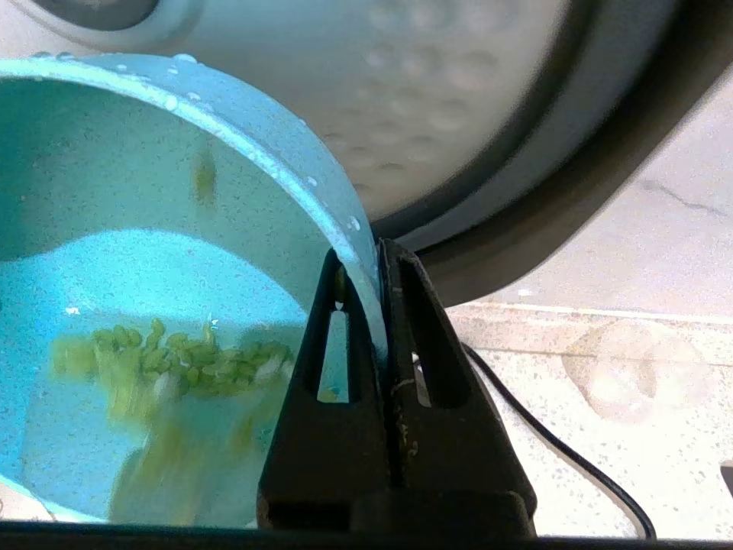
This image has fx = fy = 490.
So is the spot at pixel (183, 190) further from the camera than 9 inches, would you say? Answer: No.
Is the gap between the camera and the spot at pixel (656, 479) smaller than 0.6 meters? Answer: Yes.
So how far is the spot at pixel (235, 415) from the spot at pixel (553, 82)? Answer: Approximately 142 millimeters.
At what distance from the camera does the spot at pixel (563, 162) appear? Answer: Approximately 141 millimeters.
